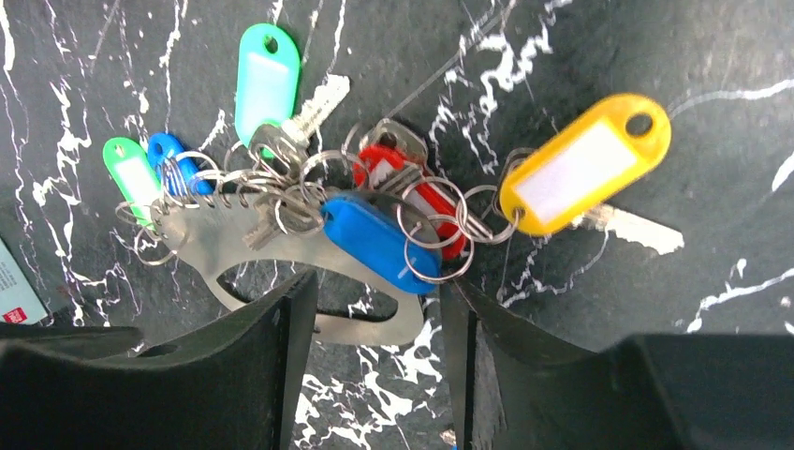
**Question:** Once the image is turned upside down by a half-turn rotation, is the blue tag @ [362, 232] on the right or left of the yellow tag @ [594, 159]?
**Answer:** Right.

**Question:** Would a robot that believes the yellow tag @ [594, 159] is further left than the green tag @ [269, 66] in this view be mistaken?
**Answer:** Yes.

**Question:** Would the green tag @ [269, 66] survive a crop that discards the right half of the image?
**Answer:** Yes.

